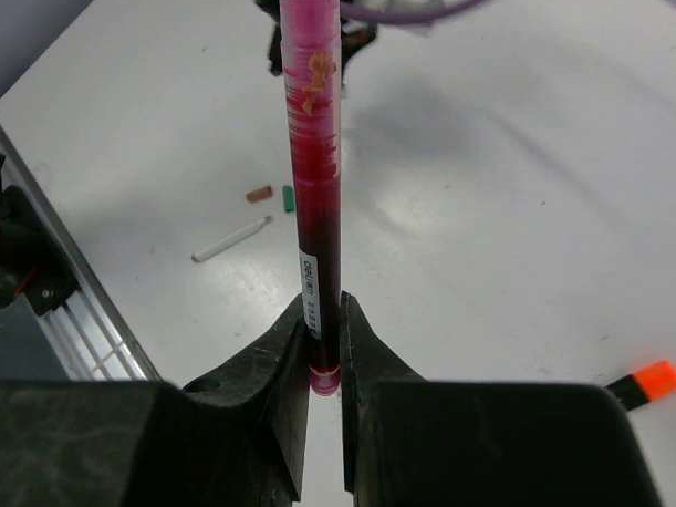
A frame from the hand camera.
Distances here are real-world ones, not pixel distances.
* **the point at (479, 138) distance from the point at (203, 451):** 48.5 cm
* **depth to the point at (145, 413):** 3.5 cm
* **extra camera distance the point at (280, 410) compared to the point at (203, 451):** 3.2 cm
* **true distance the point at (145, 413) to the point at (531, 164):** 48.9 cm
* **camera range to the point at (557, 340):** 42.5 cm
